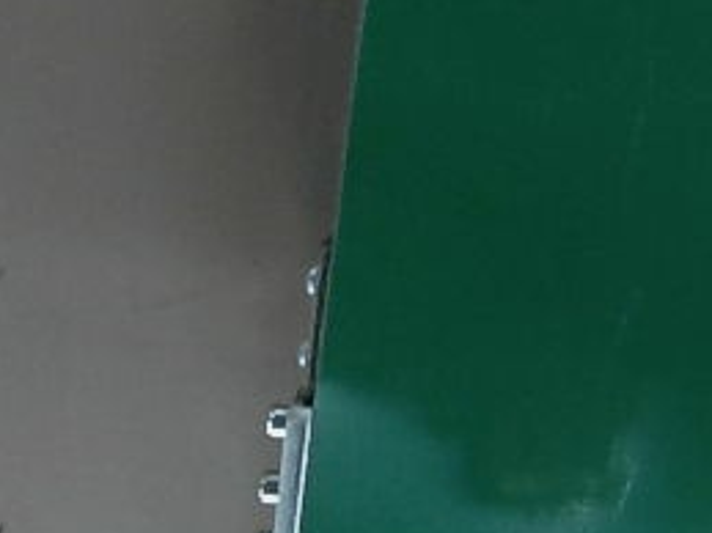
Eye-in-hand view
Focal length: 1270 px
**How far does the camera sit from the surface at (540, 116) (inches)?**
About 10.2in.

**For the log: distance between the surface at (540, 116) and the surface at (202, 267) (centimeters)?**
About 11.7cm.

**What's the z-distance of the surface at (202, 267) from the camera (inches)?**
About 13.5in.

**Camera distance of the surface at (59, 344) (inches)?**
About 13.7in.

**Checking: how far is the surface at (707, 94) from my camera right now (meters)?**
About 0.256m.

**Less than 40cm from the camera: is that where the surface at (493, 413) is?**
Yep.

